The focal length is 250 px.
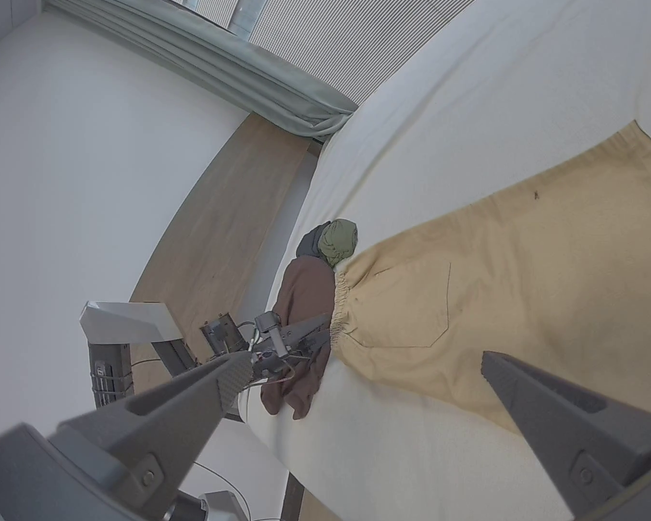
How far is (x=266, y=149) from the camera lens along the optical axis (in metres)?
1.236

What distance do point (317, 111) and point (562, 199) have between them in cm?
129.3

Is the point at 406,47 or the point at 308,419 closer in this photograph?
the point at 308,419

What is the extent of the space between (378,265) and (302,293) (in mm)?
270

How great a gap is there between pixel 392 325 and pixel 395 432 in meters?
0.138

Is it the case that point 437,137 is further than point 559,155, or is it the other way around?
point 437,137

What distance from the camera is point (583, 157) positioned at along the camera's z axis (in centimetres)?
15.9

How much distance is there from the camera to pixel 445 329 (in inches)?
9.99

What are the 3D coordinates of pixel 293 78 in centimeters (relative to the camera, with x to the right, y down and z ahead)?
(-19.1, -90.9, 107.0)

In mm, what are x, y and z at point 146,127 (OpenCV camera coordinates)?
(-919, -620, 1005)

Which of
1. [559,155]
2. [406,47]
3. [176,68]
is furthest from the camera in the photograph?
[176,68]

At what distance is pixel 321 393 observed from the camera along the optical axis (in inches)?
17.63

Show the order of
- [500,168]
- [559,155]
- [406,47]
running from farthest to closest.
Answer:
1. [406,47]
2. [500,168]
3. [559,155]

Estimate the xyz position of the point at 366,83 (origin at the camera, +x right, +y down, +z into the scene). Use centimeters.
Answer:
(19.8, -94.8, 112.7)

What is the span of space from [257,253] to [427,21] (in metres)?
1.327

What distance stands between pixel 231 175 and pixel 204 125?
1.155 feet

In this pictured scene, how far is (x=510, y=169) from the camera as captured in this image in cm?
25.3

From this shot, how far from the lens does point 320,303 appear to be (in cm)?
54.0

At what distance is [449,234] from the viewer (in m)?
0.287

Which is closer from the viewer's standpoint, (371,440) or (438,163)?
(371,440)

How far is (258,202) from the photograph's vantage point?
1.145 metres

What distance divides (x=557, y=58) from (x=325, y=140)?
1254 mm

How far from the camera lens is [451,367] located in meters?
0.219
